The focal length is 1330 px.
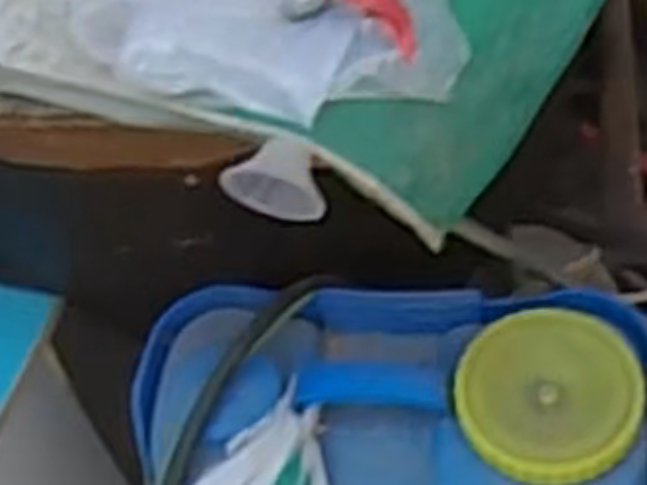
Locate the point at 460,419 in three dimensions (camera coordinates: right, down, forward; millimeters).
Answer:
(93, 120, 899)

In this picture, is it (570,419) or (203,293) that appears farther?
(203,293)

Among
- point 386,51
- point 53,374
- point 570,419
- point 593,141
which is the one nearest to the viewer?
point 386,51

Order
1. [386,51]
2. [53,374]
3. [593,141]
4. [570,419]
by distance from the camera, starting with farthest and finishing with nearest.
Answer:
[593,141] > [53,374] > [570,419] > [386,51]

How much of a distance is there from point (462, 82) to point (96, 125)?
0.216 m

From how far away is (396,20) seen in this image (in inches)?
28.84

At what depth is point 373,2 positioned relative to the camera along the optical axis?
2.417 feet

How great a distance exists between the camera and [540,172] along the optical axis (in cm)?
138.2

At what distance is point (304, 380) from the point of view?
95.3 centimetres

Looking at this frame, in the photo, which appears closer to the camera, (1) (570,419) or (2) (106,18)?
(2) (106,18)

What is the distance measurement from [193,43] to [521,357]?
34.5 cm

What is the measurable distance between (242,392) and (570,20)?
13.75 inches

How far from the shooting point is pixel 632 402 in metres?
0.896

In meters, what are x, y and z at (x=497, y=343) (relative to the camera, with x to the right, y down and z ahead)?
(0.122, 0.071, 0.929)

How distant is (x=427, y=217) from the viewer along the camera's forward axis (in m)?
0.774

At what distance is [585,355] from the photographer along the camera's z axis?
0.917 m

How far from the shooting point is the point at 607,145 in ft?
4.428

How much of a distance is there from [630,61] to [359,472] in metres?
0.563

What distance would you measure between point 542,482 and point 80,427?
46.0cm

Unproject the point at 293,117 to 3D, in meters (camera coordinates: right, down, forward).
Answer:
(-0.016, -0.067, 0.711)

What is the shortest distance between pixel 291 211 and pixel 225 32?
0.345ft

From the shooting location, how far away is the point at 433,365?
38.34 inches

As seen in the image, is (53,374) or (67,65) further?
(53,374)
